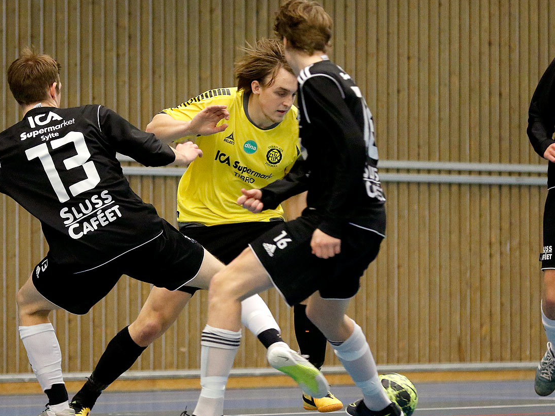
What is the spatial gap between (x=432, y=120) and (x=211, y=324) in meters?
11.9

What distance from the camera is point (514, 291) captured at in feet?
63.1

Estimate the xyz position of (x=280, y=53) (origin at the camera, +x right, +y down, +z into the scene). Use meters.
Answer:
(0.02, -0.79, 9.60)

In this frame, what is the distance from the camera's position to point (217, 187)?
999 centimetres

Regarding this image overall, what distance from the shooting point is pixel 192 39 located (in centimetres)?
1768

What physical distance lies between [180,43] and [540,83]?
7939mm

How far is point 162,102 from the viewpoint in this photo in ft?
57.1

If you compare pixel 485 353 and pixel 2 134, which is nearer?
pixel 2 134

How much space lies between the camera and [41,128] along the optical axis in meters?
8.51

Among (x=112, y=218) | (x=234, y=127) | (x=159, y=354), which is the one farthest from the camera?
(x=159, y=354)

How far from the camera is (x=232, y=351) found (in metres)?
7.32

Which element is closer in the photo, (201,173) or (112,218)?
(112,218)

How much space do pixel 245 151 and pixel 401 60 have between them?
9.16 meters

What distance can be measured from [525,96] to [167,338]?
4919 millimetres

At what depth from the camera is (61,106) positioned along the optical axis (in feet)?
54.6

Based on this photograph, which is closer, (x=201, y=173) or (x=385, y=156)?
(x=201, y=173)

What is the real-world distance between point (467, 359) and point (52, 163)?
431 inches

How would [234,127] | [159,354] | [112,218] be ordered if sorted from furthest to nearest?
[159,354]
[234,127]
[112,218]

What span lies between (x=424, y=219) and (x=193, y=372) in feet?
10.5

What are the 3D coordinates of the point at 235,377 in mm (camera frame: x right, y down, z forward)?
(-384, 1554, 17256)

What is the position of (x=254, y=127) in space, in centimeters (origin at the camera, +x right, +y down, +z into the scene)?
(-12, -42, 987)

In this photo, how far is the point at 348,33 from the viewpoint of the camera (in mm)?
18523

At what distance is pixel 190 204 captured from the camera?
1007 centimetres
